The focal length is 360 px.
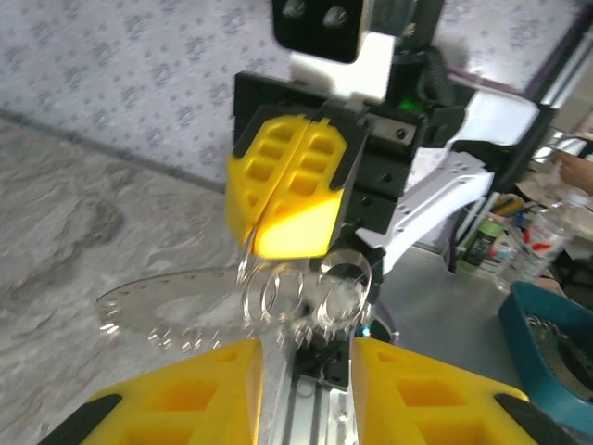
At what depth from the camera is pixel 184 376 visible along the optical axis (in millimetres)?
72

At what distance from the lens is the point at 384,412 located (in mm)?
60

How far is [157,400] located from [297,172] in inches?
3.98

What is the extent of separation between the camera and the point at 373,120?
0.186 meters

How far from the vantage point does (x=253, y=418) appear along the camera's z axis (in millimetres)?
80

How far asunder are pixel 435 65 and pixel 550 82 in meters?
0.456

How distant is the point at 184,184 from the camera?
2.288ft

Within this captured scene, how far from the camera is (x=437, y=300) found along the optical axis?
0.640 meters

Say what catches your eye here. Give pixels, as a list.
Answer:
- keyring (297, 297)

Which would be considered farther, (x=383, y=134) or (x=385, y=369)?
(x=383, y=134)

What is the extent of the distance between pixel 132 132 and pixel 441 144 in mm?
663

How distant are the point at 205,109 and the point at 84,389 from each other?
0.527m

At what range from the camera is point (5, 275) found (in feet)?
1.380

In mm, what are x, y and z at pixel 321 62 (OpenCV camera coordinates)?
(11, -84, 189)

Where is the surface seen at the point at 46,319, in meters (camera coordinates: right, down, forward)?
(-0.279, 0.105, 0.394)

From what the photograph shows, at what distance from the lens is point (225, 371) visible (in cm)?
7.3

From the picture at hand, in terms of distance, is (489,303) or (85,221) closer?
(85,221)

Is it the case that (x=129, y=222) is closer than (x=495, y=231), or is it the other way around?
(x=129, y=222)
